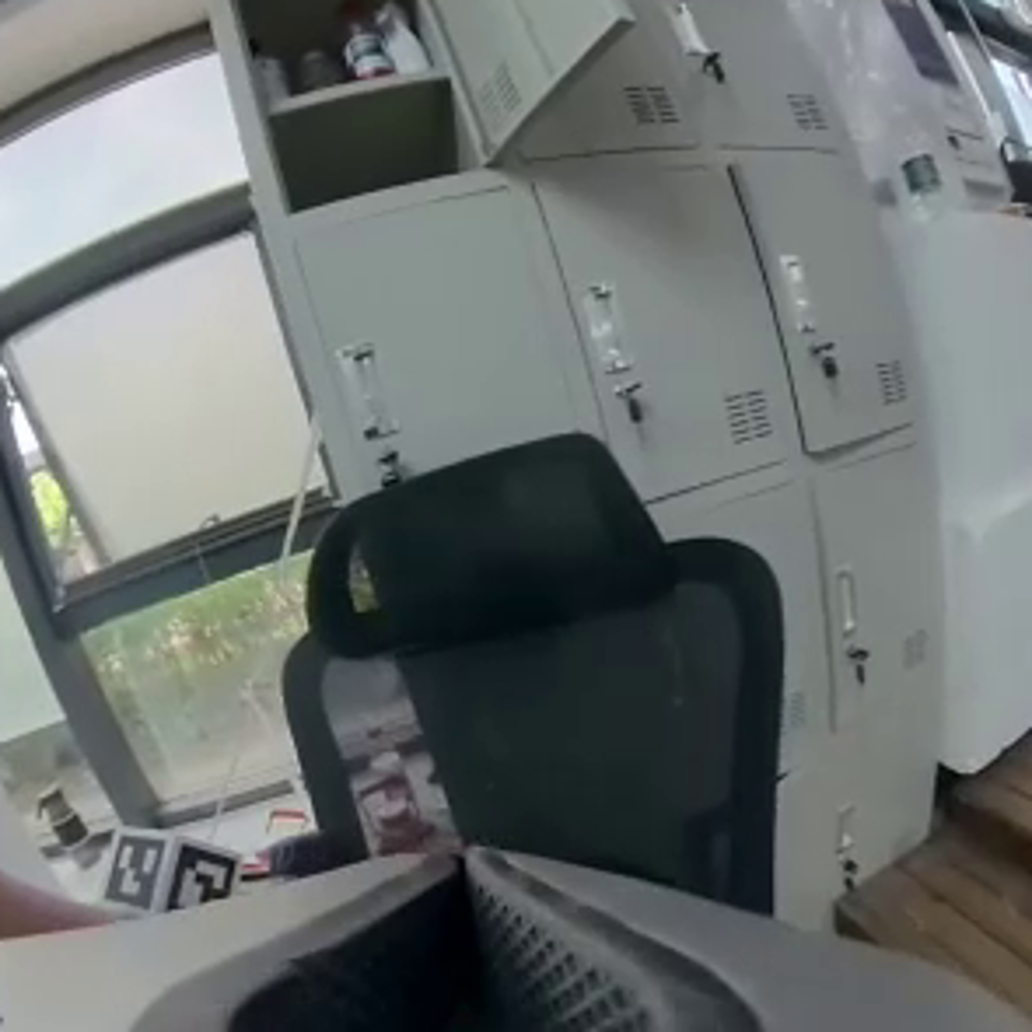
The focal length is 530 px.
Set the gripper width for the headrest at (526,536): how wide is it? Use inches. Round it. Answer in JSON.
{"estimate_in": 7}
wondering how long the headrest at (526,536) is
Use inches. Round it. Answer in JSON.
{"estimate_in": 13}
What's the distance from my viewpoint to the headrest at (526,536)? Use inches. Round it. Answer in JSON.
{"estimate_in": 19}
